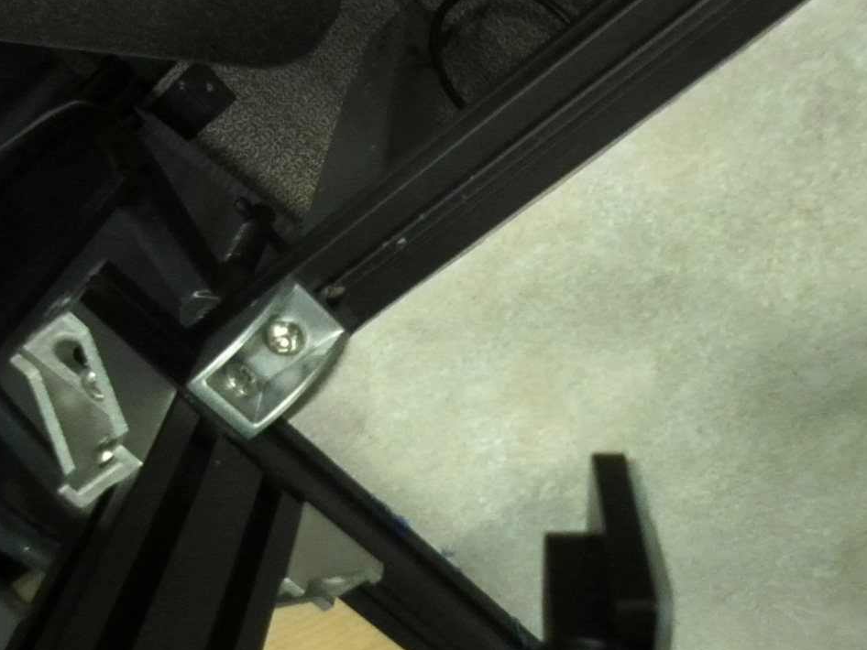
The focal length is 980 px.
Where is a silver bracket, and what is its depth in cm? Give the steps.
Location: (275, 349)
Endpoints: (213, 410), (321, 306)
Apparent span = √((321 − 213)² + (410 − 306)²) = 150 px
Physical span ≈ 3.4 cm
Distance = focal length × physical span ÷ apparent span = 980 × 3.4 ÷ 150 = 22.2 cm
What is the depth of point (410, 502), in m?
0.262
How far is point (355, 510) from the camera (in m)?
0.250
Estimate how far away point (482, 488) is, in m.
0.260
